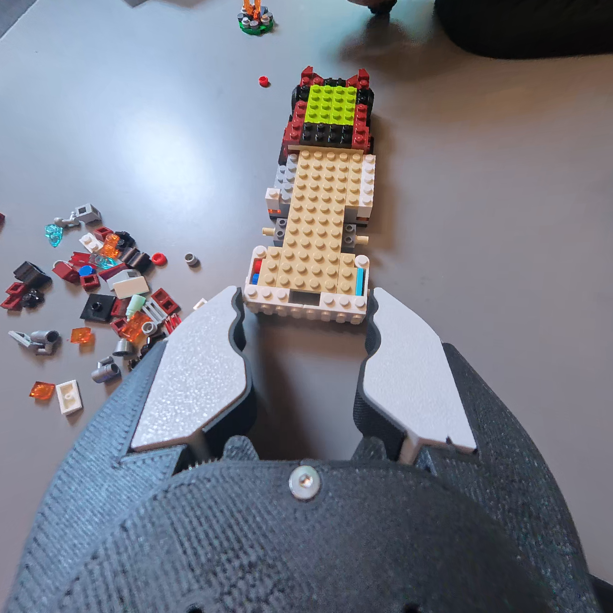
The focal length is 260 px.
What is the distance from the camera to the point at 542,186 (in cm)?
17.4

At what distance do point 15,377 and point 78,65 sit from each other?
10.81 inches

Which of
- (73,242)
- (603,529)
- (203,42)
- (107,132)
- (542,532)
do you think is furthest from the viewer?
(203,42)

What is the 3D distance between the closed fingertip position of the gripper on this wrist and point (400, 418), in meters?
0.09

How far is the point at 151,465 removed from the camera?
5.6 cm

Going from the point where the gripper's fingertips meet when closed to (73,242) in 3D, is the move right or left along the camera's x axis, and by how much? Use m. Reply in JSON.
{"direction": "left", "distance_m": 0.155}

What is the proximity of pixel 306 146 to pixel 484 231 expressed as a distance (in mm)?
126

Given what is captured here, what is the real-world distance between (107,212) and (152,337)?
0.10 m

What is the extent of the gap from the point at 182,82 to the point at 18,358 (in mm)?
241

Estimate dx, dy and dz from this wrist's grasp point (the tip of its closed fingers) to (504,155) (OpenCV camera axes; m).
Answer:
(0.142, -0.099, 0.040)

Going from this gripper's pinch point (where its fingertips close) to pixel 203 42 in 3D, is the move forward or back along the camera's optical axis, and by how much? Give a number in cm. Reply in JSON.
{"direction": "forward", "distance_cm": 9.4}

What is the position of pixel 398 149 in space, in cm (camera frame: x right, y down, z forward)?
(6.8, -11.6, 18.9)

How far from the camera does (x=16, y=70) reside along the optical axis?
23.2cm

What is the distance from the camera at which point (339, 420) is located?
0.13 meters

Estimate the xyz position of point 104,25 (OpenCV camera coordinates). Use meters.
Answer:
(-0.197, -0.274, 0.251)

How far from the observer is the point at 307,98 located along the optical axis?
0.573ft

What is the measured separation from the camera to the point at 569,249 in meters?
0.16

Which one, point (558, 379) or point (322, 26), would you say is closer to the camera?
point (558, 379)

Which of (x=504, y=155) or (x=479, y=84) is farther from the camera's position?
(x=479, y=84)

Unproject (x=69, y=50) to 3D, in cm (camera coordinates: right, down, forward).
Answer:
(-22.1, -23.8, 23.9)

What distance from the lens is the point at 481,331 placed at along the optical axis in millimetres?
144

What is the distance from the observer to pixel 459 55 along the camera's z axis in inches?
8.70

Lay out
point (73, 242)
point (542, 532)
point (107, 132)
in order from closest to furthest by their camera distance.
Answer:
1. point (542, 532)
2. point (73, 242)
3. point (107, 132)

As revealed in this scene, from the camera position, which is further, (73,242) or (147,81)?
(147,81)

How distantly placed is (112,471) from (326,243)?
0.409 ft

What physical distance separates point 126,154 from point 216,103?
83 millimetres

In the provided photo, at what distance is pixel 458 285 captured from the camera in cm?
15.3
